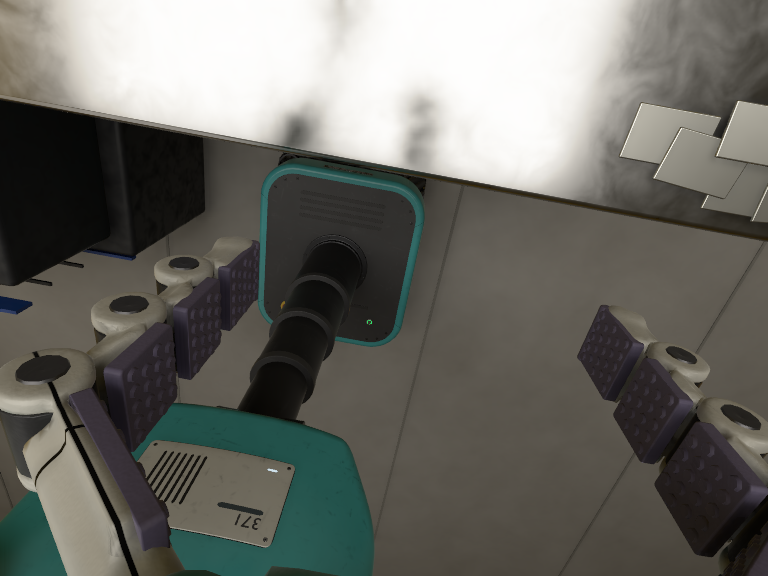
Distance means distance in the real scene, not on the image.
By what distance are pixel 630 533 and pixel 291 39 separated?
8.269 feet

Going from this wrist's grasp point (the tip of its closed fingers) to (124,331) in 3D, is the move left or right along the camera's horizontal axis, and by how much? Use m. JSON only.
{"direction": "left", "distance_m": 0.069}

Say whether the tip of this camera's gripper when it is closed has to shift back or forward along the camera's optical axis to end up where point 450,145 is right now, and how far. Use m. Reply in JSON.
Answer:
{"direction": "forward", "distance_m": 0.373}

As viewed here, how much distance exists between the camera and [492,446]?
188.1 centimetres

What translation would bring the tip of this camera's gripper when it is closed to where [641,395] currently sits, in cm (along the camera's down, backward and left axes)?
(2.5, 3.3, -5.6)

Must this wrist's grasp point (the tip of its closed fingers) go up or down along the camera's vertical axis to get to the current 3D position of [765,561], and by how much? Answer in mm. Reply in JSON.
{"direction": "down", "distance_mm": 39}

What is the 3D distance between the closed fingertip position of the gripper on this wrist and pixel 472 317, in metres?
1.49

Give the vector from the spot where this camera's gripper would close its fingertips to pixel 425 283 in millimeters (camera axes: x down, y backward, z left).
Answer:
(-21, -1400, -137)

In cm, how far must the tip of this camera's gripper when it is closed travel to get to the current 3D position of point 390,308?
118.5

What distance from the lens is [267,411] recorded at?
66.2 cm

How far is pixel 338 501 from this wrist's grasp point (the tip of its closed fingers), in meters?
0.44

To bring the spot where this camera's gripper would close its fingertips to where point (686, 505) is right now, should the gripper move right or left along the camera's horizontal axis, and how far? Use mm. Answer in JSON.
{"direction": "right", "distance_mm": 53}

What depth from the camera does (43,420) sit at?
0.07 m

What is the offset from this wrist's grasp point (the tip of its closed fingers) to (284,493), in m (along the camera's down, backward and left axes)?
(0.229, -0.335, 0.127)

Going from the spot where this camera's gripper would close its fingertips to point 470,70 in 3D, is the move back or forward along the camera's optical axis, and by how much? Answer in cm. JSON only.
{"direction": "forward", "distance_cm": 33.5}

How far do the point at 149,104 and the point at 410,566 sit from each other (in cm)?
254.2

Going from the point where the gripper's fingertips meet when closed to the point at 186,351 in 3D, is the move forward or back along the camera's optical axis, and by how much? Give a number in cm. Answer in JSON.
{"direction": "back", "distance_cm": 4.2}

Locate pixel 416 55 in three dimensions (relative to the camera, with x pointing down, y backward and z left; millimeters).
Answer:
(-263, -481, -37)

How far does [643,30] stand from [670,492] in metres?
0.52

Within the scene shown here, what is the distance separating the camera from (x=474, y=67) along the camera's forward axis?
482 mm
